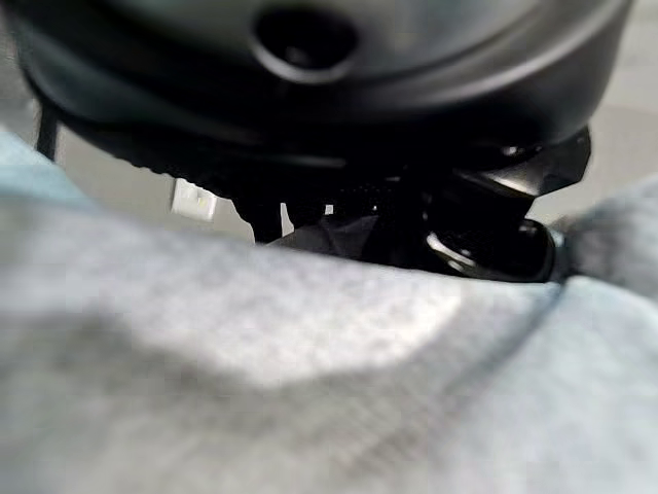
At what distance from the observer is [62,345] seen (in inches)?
3.07

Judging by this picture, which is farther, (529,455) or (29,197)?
(29,197)

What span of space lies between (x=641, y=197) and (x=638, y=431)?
58 mm

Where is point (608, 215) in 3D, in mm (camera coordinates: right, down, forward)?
(49, -8, 58)

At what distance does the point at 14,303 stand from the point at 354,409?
7.5cm

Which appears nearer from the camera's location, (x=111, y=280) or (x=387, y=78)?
(x=387, y=78)

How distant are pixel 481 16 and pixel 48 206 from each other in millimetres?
117

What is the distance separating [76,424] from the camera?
0.068m

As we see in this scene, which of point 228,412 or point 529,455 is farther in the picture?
point 228,412

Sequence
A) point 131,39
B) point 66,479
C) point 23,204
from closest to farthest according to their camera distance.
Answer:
1. point 131,39
2. point 66,479
3. point 23,204

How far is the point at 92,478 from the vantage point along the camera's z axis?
62 millimetres

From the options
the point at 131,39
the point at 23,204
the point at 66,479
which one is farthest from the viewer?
the point at 23,204

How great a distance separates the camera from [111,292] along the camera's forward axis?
9.0 cm

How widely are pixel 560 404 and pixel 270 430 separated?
0.202 feet

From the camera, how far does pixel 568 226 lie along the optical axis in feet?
0.210

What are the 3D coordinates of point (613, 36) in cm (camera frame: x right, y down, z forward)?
(5.7, -4.7, 6.5)

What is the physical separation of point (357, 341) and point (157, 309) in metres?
0.059

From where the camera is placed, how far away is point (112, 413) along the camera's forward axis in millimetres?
72

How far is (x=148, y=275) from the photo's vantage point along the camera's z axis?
0.094m

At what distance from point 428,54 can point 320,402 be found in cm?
7.9

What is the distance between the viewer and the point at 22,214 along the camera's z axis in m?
0.086

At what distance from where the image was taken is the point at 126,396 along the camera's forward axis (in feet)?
0.245

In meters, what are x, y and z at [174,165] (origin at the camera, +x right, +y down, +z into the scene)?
(-0.032, -0.018, 0.059)
